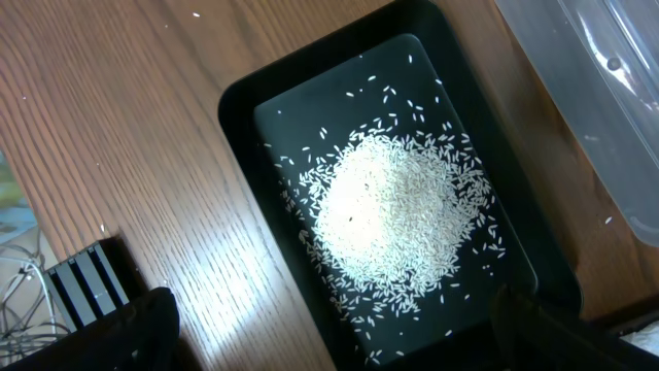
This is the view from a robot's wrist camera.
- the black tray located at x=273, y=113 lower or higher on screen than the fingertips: higher
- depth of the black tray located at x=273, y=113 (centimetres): 28.9
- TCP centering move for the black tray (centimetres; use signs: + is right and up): [-5.0, 0.1]
